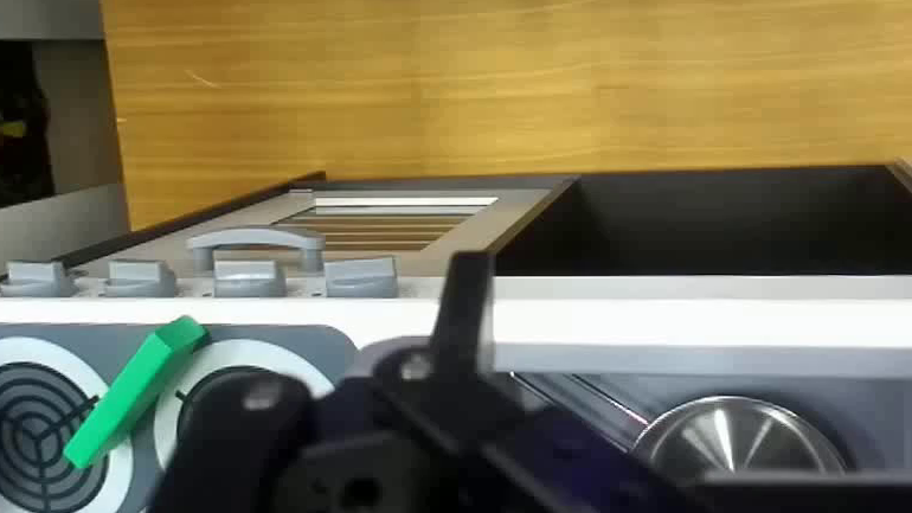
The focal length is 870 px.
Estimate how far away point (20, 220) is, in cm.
101.7
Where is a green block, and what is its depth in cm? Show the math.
Pixel: (159, 361)
Edge pixels: (75, 465), (192, 319)
Apparent size = √((192 − 75)² + (465 − 319)²) = 187 px
Real size ≈ 9.7 cm
Depth = focal length × real size / apparent size = 870 × 9.7 / 187 = 45.1 cm
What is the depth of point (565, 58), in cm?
92.1
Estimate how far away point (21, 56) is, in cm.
121.9
